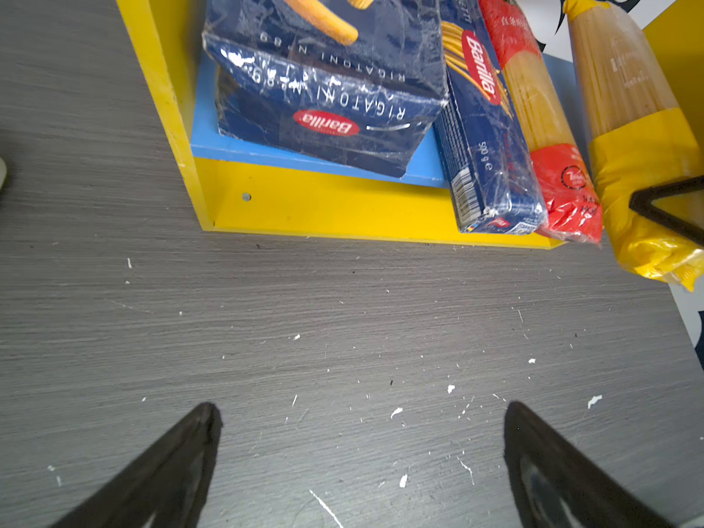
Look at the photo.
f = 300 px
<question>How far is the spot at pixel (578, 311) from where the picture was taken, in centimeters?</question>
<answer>45.6cm</answer>
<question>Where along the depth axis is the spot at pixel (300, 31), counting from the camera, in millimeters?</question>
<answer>169mm</answer>
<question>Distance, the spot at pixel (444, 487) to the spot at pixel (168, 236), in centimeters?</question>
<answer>38.4cm</answer>
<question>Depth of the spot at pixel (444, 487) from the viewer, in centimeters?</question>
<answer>32.4cm</answer>
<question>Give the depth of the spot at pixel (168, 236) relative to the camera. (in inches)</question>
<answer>12.2in</answer>
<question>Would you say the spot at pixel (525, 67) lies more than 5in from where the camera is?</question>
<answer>yes</answer>
